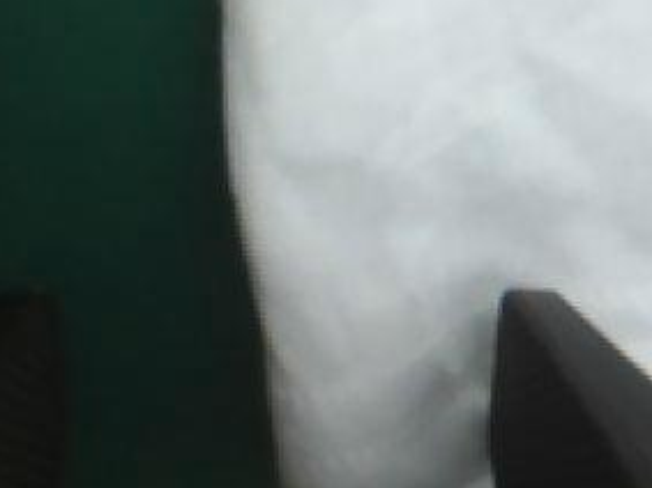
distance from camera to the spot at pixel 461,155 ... 13 cm
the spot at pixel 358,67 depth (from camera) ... 12 cm
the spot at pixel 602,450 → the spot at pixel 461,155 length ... 4 cm
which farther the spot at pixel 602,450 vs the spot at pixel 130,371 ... The spot at pixel 130,371
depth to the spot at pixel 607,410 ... 9 cm
